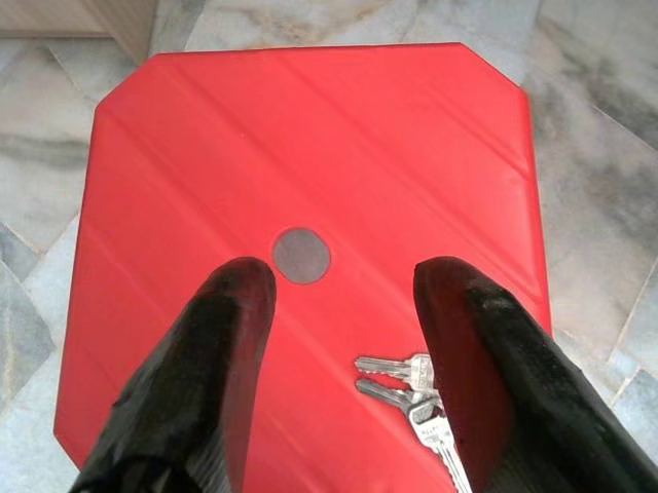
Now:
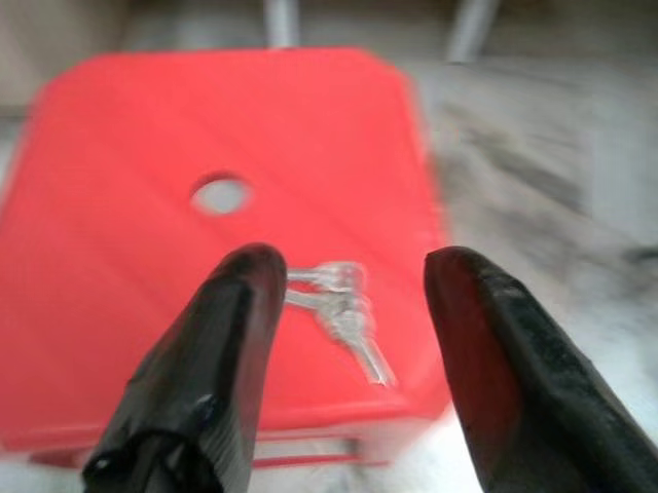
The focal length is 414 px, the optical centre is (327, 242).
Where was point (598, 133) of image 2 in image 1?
out of view
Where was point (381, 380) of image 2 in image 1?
out of view
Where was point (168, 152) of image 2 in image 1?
[244, 200]
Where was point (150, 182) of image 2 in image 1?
[228, 239]
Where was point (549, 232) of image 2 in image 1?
[646, 191]
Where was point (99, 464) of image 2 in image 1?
on the gripper
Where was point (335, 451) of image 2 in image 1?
hidden
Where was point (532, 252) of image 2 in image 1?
[620, 214]
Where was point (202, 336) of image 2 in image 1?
on the gripper
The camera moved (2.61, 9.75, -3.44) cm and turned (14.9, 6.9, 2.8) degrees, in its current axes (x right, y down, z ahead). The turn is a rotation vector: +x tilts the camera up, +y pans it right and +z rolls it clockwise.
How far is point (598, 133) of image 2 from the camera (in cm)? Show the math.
In image 1: out of view, so can't triangulate
Depth ≈ 89.3 cm
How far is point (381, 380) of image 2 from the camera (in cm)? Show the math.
In image 1: out of view, so can't triangulate
Depth ≈ 19.9 cm
